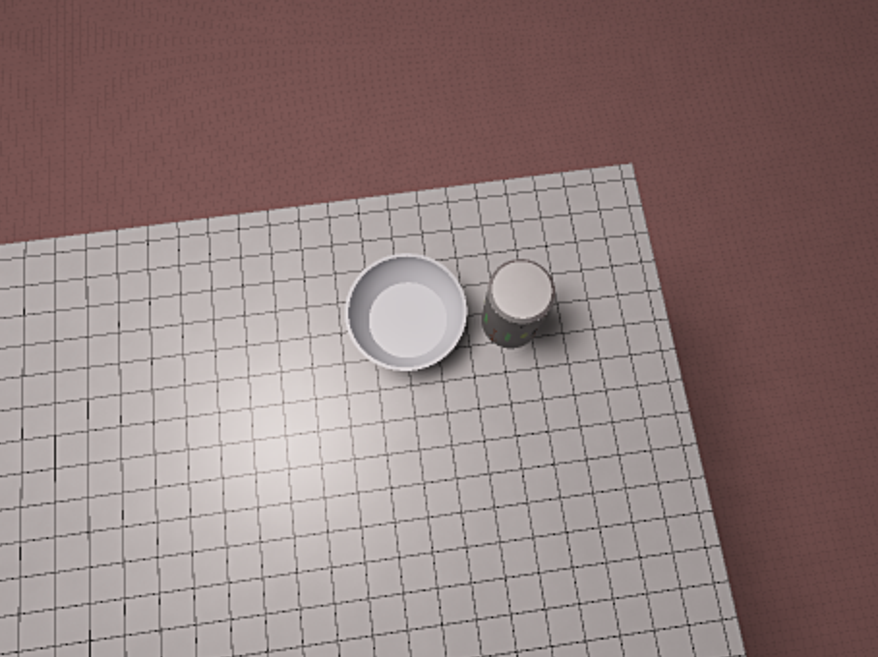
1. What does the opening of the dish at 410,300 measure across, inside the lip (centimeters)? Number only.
12.5
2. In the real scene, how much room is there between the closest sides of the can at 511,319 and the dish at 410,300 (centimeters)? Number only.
1.8
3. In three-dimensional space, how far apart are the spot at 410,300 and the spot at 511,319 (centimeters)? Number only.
16.0
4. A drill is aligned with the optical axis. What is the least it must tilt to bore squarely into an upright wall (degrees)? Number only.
76
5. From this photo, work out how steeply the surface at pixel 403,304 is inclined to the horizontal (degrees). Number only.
0
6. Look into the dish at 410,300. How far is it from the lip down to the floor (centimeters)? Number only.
3.7
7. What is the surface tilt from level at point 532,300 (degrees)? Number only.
0
